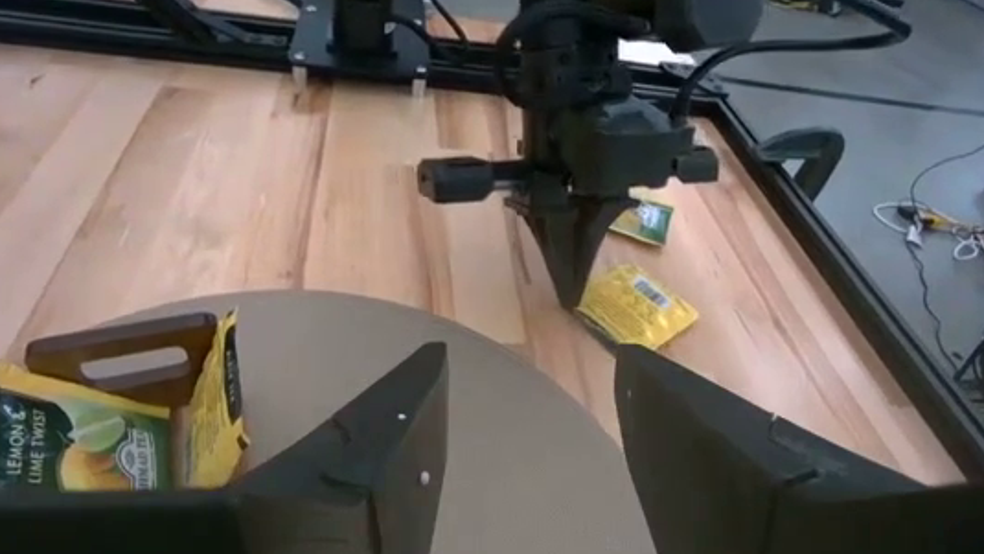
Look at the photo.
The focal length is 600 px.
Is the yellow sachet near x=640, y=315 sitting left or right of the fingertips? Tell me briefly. Looks like right.
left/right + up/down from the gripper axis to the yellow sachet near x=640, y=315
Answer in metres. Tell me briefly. You'd move 0.093 meters right and 0.112 meters down.
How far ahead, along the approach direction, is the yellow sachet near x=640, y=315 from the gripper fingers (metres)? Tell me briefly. About 0.260 meters along the axis.
